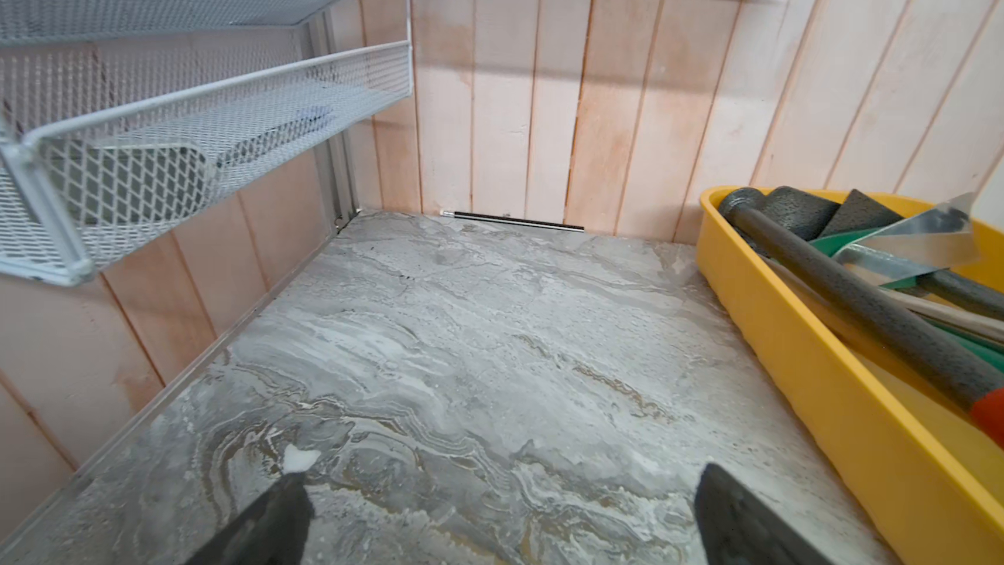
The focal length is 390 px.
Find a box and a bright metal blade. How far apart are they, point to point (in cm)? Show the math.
Box: at (802, 387), depth ≈ 24.4 cm
Bright metal blade: at (935, 232), depth ≈ 33.5 cm
Difference in the image plane ≈ 20.8 cm
Depth difference = 33.5 - 24.4 = 9.1 cm
Distance = sqrt(difference in the image plane^2 + depth difference^2) = sqrt(20.8^2 + 9.1^2) = 22.7 cm
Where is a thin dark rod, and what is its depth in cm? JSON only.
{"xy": [514, 220], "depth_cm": 48.0}
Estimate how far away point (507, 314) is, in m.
0.338
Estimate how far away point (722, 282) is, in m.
0.340
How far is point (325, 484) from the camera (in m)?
0.216
